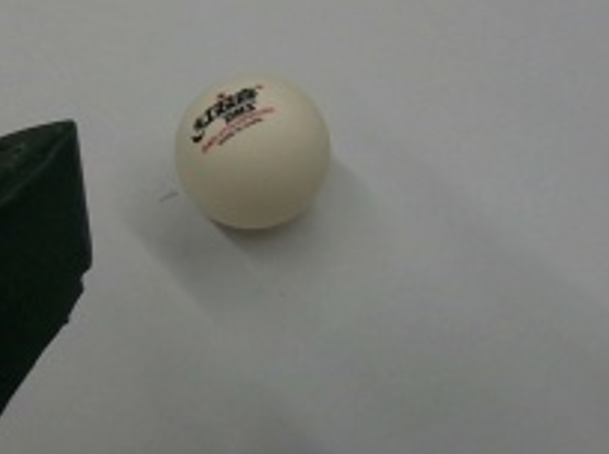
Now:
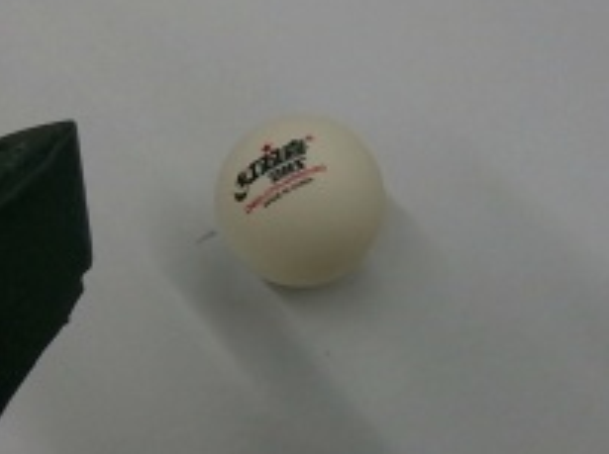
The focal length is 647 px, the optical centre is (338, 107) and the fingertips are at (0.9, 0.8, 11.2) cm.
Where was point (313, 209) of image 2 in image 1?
[263, 150]
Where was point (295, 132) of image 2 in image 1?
[247, 83]
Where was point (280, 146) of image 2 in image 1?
[233, 93]
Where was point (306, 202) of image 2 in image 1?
[256, 142]
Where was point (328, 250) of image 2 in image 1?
[276, 191]
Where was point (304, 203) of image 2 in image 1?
[255, 143]
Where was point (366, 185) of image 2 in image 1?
[311, 133]
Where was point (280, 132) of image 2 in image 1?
[233, 84]
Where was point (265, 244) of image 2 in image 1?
[219, 182]
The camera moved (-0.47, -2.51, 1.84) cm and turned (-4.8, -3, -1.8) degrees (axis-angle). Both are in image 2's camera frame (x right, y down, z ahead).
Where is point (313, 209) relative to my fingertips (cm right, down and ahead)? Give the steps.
In image 1: (263, 150)
Lens distortion: small
Corrected for the turn = (263, 150) rotated by (4.8, 3, 1.8) degrees = (297, 94)
Parallax in y = 94 - 209 = -115 px
Pixels from centre = 94 - 107 = -13 px
Depth = (focal length * move down - pixels from centre * move ahead) / parallax = (647 * (-2.51) - (-13) * 1.84) / (-115) = (-1623.97 - (-23.92)) / (-115) = -1600.05 / (-115) = 13.9 cm
Right of the camera = (x - centre x) * depth / focal length = (313 - 338) * 13.9 / 647 = -0.5 cm
Down from the camera = (y - centre y) * depth / focal length = (209 - 107) * 13.9 / 647 = 2.2 cm
From the fingertips = (right, down, depth) - fingertips = (-0.5, 2.2, 13.9) - (0.9, 0.8, 11.2) = (-1.4, 1.4, 2.7) cm
Would closing now pinch that exact spot? no
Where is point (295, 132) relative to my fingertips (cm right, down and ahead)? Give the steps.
In image 1: (247, 83)
Lens distortion: small
Corrected for the turn = (247, 83) rotated by (4.8, 3, 1.8) degrees = (282, 26)
Parallax in y = 26 - 132 = -106 px
Pixels from centre = 26 - 107 = -81 px
Depth = (focal length * move down - pixels from centre * move ahead) / parallax = (647 * (-2.51) - (-81) * 1.84) / (-106) = (-1623.97 - (-149.04)) / (-106) = -1474.93 / (-106) = 13.9 cm
Right of the camera = (x - centre x) * depth / focal length = (295 - 338) * 13.9 / 647 = -0.9 cm
Down from the camera = (y - centre y) * depth / focal length = (132 - 107) * 13.9 / 647 = 0.5 cm
From the fingertips = (right, down, depth) - fingertips = (-0.9, 0.5, 13.9) - (0.9, 0.8, 11.2) = (-1.8, -0.3, 2.7) cm
Would closing now pinch that exact spot? no
